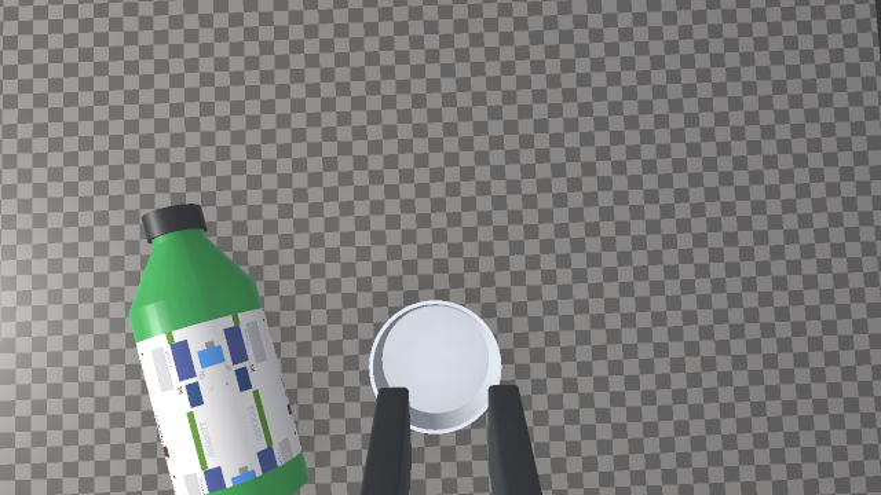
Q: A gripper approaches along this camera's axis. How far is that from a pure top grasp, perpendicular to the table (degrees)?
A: 4 degrees
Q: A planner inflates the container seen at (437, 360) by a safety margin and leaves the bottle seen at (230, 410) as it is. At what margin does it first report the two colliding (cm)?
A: 4.6 centimetres
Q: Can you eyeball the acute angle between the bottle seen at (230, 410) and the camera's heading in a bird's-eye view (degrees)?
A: 20 degrees
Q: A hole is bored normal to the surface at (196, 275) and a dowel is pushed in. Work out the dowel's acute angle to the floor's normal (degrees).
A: 41 degrees
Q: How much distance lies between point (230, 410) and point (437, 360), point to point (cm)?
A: 11.4 centimetres
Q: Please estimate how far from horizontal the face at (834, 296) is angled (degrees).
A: 0 degrees
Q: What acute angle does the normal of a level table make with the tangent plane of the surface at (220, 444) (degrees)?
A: 79 degrees
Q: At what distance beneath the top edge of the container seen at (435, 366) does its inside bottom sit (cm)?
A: 3.3 centimetres
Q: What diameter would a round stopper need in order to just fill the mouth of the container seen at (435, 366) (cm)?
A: 6.4 centimetres
